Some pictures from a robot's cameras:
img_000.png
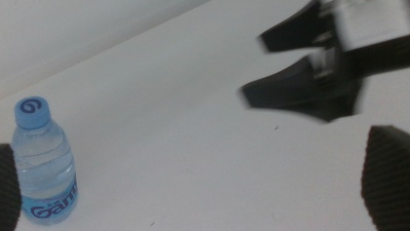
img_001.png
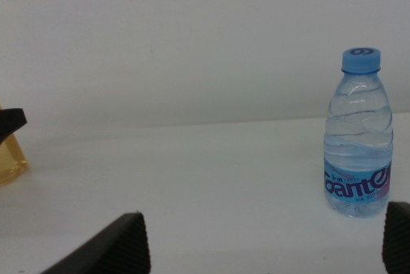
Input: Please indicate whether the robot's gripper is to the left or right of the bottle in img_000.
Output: right
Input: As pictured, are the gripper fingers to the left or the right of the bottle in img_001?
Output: left
